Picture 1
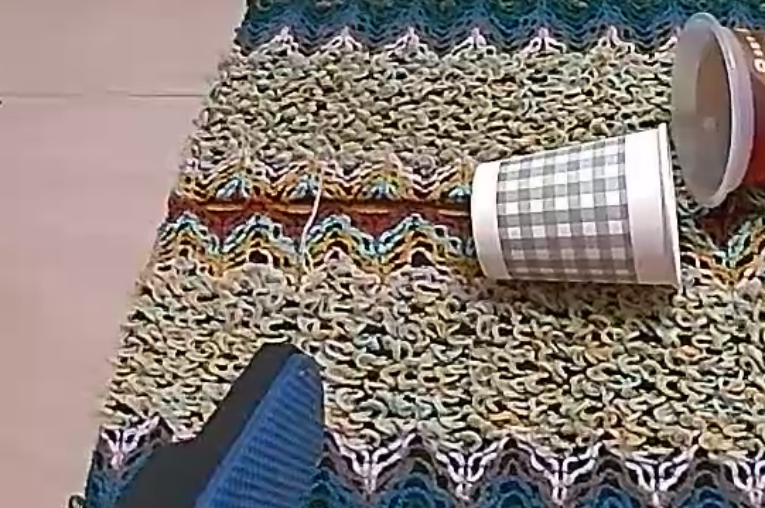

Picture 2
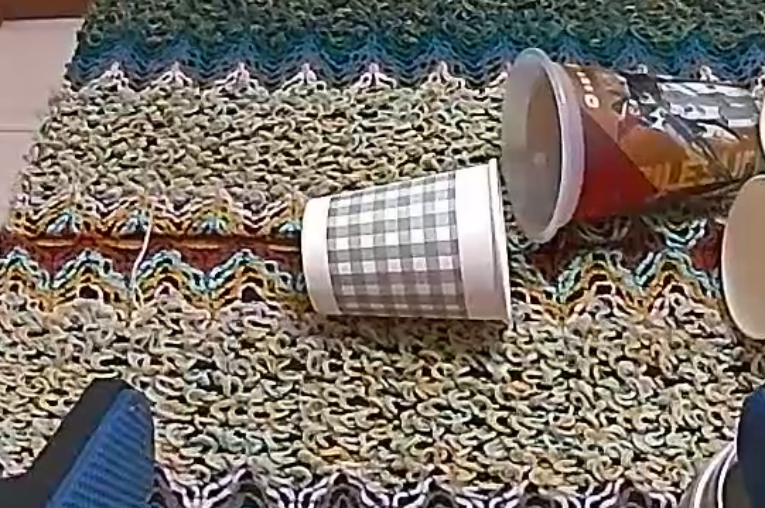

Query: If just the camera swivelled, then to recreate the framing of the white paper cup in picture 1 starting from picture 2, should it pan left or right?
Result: left
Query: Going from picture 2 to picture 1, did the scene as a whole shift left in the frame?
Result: no
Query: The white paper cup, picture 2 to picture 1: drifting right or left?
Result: right
